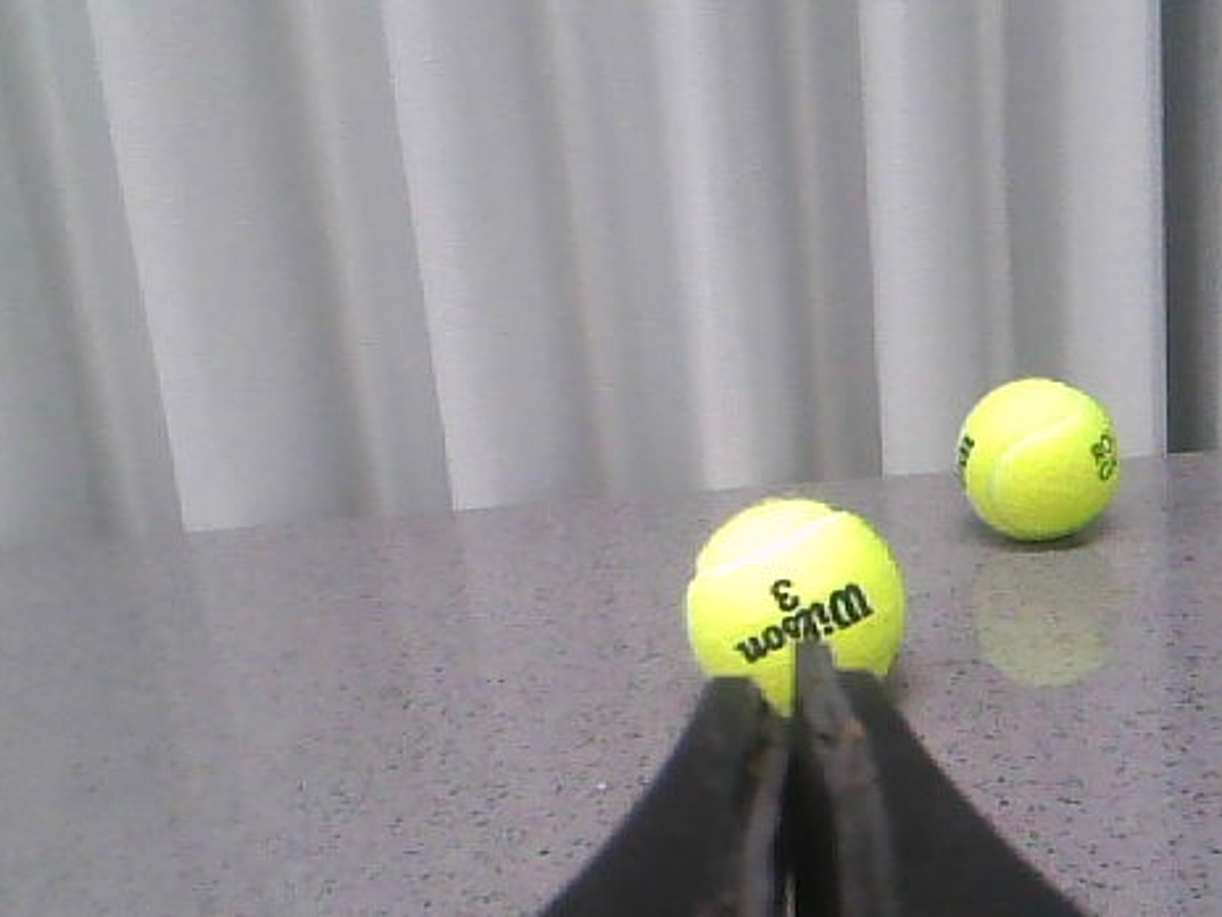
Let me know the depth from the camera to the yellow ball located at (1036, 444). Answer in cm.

51.5 cm

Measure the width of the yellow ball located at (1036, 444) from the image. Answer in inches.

2.5 in

